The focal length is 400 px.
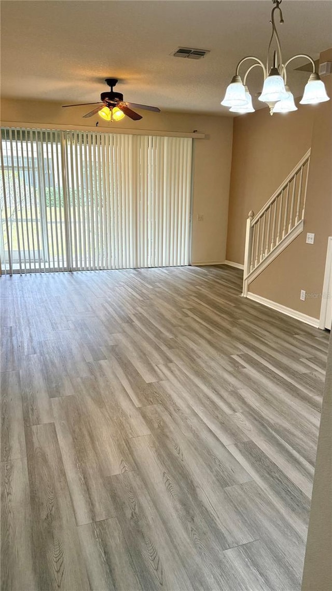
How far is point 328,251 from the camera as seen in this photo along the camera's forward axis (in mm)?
4531

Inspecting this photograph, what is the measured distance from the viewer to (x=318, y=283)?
474 centimetres

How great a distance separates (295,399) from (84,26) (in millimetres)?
3784

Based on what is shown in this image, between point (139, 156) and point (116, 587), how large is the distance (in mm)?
7161

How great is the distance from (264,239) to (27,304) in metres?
3.53

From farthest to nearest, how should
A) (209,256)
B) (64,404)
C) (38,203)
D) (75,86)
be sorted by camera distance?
(209,256), (38,203), (75,86), (64,404)

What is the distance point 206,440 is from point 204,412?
0.35m

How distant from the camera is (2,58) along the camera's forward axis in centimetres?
458

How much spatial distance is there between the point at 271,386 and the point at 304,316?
6.53ft

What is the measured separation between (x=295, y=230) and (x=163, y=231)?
141 inches

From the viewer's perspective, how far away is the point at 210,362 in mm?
3771

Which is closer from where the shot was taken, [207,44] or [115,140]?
[207,44]

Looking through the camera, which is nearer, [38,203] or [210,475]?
[210,475]

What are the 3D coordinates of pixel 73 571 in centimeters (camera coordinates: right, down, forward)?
(-38, 114, 165)

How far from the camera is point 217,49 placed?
4215 millimetres

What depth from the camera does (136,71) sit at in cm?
502

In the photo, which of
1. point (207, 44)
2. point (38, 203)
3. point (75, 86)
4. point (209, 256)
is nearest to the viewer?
point (207, 44)

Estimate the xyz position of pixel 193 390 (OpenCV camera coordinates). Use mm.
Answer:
(224, 765, 3227)

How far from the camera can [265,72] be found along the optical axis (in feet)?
9.86

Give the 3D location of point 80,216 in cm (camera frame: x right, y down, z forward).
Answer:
(-161, -147, 748)

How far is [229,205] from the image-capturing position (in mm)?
8625

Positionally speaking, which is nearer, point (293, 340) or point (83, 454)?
point (83, 454)

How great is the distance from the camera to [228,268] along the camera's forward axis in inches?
330
